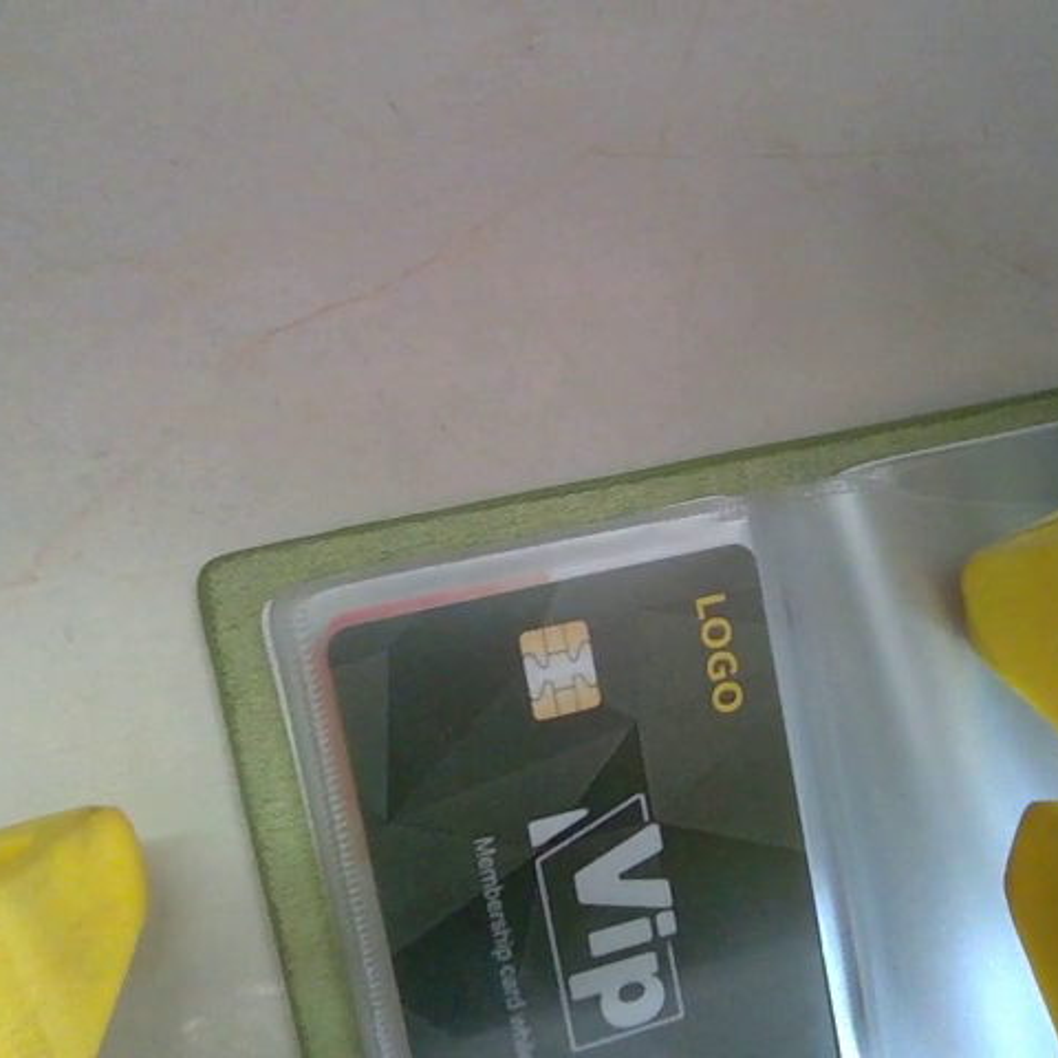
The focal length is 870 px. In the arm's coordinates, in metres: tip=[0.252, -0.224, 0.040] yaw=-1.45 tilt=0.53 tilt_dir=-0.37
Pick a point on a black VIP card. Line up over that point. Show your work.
Black VIP card: pixel (569, 743)
Spot straight below the gripper: (547, 817)
Error right in the image ≈ 0.003 m
Error up in the image ≈ 0.009 m
Image right, in the arm's axes = (cos(yaw), sin(yaw)) = (cos(-1.45), sin(-1.45)) = (0.121, -0.993)
Image up, in the arm's axes = (-sin(yaw), cos(yaw)) = (0.993, 0.121)
Move = error right * image right + error up * image up = 0.003 * (0.121, -0.993) + 0.009 * (0.993, 0.121) = (0.009, -0.002) m
Goal = tip + move = (0.252, -0.224) + (0.009, -0.002) = (0.261, -0.226) m
Length of the move = sqrt(0.009^2 + (-0.002)^2) = 0.009 m
Already lined up (within 0.02 m)? 0.009 < 0.02, so yes
